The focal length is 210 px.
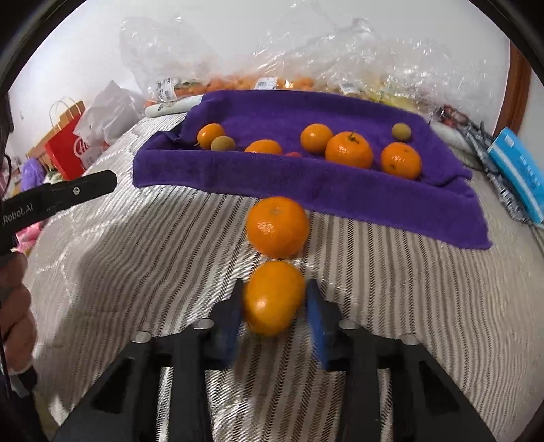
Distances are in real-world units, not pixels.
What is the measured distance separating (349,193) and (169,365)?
0.153 meters

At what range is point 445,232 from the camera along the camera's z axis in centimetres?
13.5

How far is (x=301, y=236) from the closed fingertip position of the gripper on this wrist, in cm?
3.7

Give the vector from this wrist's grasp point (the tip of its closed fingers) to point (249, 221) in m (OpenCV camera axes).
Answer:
(-0.018, -0.043, 0.003)

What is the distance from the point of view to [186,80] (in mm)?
359

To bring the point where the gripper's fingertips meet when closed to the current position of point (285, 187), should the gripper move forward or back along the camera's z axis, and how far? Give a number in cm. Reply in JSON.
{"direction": "forward", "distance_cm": 3.2}

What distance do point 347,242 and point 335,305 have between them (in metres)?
0.066

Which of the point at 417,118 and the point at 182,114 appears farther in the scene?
the point at 182,114

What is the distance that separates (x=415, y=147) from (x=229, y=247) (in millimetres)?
259

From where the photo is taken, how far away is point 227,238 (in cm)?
15.5

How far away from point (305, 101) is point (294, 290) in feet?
0.954

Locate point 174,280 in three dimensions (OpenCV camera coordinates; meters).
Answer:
(-0.073, 0.035, 0.135)

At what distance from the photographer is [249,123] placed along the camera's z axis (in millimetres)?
267

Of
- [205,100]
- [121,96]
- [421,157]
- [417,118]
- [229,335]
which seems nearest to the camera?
[229,335]

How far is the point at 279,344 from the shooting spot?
106mm

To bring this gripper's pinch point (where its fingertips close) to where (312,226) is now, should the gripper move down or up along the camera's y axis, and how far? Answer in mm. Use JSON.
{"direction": "up", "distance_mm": 40}

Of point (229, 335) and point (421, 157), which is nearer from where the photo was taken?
point (229, 335)

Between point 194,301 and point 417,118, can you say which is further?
point 417,118

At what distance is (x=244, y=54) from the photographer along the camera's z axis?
0.323 meters

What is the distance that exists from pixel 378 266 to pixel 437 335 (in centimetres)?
6.8

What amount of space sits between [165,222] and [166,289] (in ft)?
0.221

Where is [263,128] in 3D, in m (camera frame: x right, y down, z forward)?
(-0.016, -0.136, 0.254)

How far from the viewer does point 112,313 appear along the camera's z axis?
0.114m

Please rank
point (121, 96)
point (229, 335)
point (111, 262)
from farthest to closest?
point (121, 96)
point (111, 262)
point (229, 335)

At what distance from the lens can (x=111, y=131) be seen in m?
0.397

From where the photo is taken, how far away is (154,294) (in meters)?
0.126

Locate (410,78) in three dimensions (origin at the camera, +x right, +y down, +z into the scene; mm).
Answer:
(240, -274, 239)
